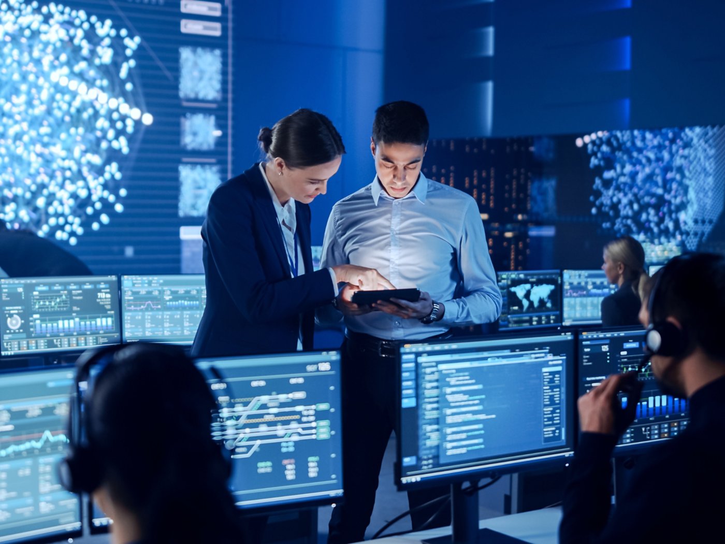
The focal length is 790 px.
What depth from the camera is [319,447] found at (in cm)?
168

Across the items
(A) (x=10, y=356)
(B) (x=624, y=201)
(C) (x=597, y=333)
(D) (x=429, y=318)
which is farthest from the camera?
(B) (x=624, y=201)

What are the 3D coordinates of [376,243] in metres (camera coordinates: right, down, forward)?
(0.04, -0.09, 2.54)

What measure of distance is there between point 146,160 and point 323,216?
1.34 metres

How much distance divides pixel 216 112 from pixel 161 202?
0.75 meters

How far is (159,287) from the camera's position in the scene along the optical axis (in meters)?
4.07

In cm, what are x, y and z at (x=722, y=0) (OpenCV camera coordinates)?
(202, -152, 441)

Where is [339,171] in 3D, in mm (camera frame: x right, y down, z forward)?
(-172, -750, 5848)

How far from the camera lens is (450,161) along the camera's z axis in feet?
18.7

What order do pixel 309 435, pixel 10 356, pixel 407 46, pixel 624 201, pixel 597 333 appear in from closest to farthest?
1. pixel 309 435
2. pixel 597 333
3. pixel 10 356
4. pixel 624 201
5. pixel 407 46

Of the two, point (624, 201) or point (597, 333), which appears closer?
point (597, 333)

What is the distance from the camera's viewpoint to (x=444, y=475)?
1.78 meters

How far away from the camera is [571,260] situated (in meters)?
5.25

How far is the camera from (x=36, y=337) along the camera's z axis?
12.8 feet

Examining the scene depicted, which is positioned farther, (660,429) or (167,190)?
(167,190)

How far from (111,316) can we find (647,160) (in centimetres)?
322

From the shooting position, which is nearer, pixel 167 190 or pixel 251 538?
pixel 251 538

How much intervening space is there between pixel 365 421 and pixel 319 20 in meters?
4.23

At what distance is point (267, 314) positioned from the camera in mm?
2123

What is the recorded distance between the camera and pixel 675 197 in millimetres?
4660

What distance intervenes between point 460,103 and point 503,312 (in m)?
1.81

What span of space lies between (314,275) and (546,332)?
2.17ft

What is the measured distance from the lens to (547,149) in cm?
522
